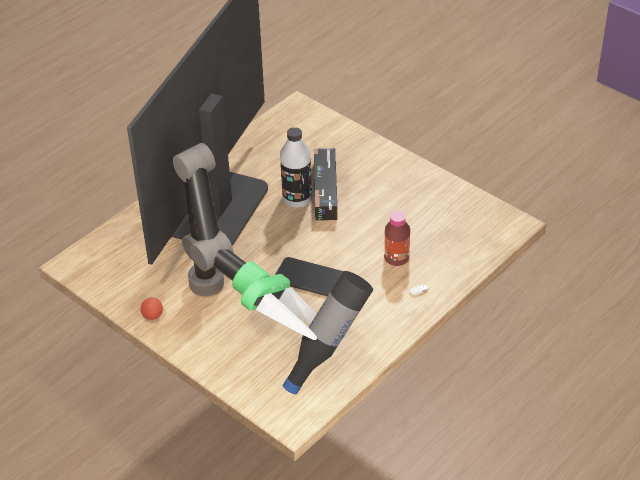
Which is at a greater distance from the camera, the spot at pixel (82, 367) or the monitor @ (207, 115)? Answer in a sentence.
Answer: The spot at pixel (82, 367) is the farther one.
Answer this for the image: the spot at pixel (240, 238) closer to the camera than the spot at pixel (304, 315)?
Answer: no
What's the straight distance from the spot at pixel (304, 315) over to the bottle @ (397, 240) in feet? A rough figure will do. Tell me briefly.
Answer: About 1 foot apart.
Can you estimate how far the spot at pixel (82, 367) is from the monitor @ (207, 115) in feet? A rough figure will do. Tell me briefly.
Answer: roughly 3 feet
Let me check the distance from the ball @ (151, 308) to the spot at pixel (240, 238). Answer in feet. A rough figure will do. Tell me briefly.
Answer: Roughly 1 foot.
